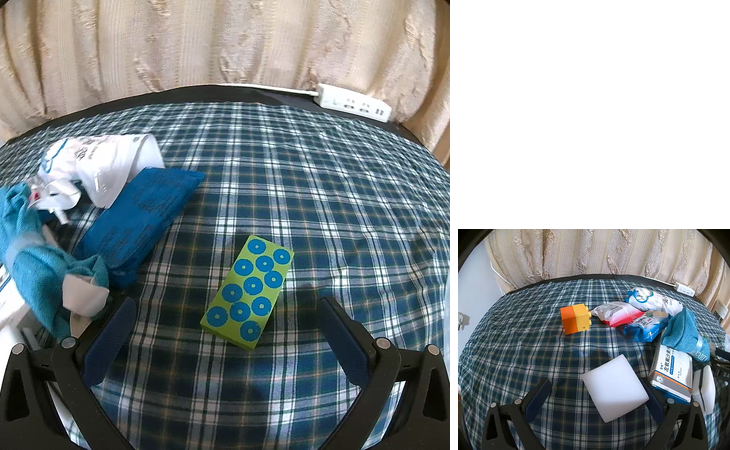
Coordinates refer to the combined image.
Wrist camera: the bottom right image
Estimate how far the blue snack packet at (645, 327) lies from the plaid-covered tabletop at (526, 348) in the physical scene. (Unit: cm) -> About 18.0cm, straight-line.
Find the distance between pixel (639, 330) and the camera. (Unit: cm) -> About 12.8cm from the camera.
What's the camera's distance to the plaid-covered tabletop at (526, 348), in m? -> Roughly 0.144m from the viewpoint.
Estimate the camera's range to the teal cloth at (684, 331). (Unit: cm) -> It's 9.6cm away.
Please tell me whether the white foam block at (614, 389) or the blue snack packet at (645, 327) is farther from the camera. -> The blue snack packet sits farther back.
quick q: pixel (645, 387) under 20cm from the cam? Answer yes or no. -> Yes.
